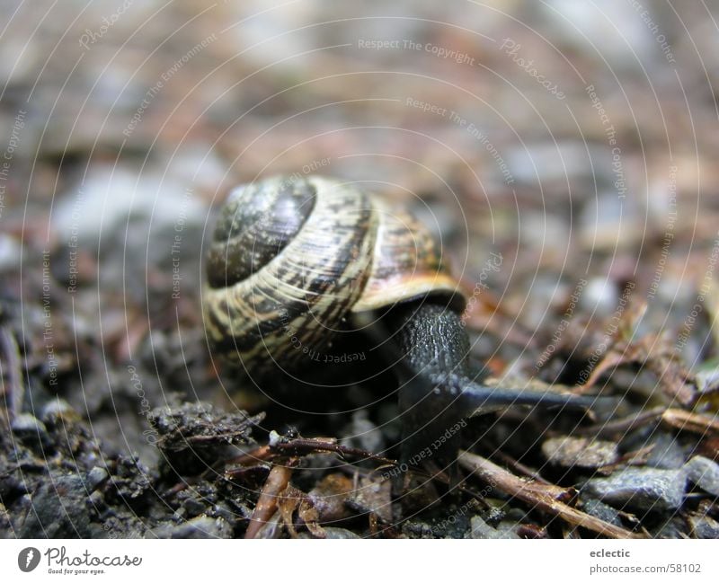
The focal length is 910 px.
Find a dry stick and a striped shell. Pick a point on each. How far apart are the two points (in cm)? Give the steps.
Dry stick: at (538, 496), depth ≈ 6.3 cm
Striped shell: at (309, 269), depth ≈ 7.0 cm
Offset in the image plane ≈ 2.3 cm
Depth offset = 7.0 - 6.3 = 0.7 cm
Total distance = √(offset in the image plane² + depth offset²) = √(2.3² + 0.7²) = 2.4 cm
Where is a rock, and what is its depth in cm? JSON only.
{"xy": [640, 489], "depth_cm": 6.3}
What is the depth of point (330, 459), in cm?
6.6
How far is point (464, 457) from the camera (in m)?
0.066
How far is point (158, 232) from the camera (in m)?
0.090
